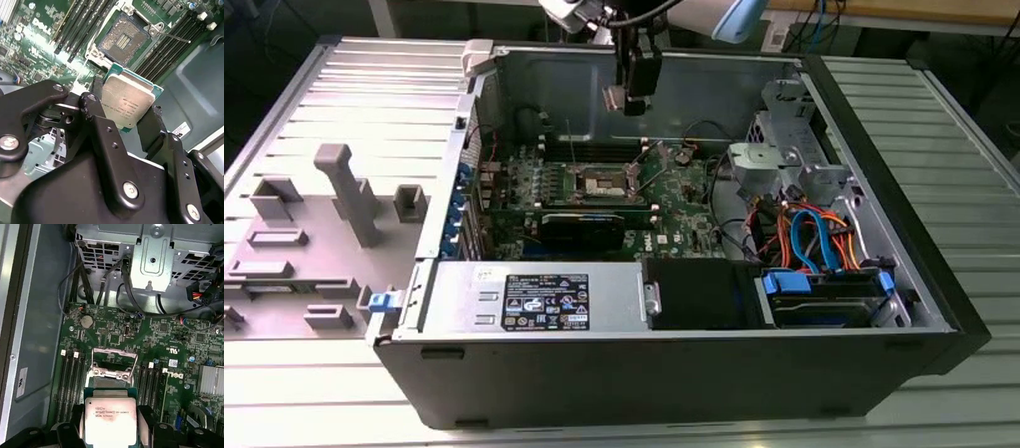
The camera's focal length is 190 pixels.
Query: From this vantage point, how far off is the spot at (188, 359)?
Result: 0.296 m.
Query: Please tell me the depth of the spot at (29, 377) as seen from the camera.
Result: 0.206 m.
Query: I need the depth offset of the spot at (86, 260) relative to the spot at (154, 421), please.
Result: 0.166 m.
